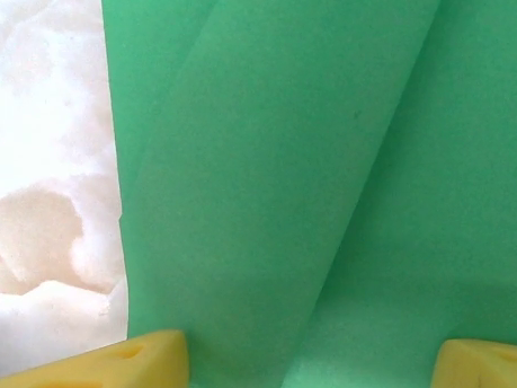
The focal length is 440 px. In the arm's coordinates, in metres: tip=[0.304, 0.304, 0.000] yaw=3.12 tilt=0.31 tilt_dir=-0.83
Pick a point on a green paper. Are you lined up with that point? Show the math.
Green paper: at (256, 90)
Spot straight below the gripper: (323, 350)
Offset right in the picture ≈ -0.012 m
Offset up in the picture ≈ 0.053 m
Picture right, in the arm's axes = (cos(yaw), sin(yaw)) = (cos(3.12), sin(3.12)) = (-1.000, 0.022)
Picture up, in the arm's axes = (-sin(yaw), cos(yaw)) = (-0.022, -1.000)
Move = offset right × picture right + offset up × picture up = -0.012 × (-1.000, 0.022) + 0.053 × (-0.022, -1.000) = (0.011, -0.053) m
Target = tip + move = (0.304, 0.304) + (0.011, -0.053) = (0.315, 0.251) m
Distance to move = √(0.011² + (-0.053)²) = 0.054 m
Lined up (within 0.02 m)? 0.054 ≥ 0.02, so no
